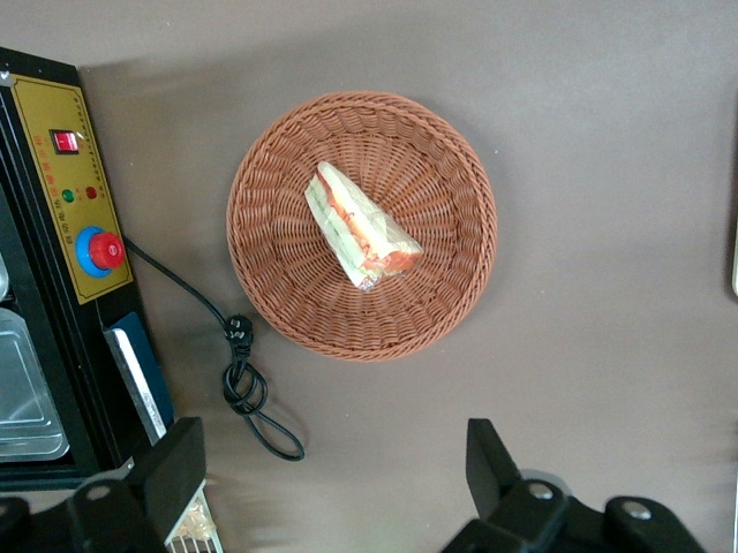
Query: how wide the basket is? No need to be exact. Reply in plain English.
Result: About 29 cm across.
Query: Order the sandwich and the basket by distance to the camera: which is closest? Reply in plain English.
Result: The sandwich is nearer.
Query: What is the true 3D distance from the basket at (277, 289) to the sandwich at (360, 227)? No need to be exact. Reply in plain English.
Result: I get 16 cm.
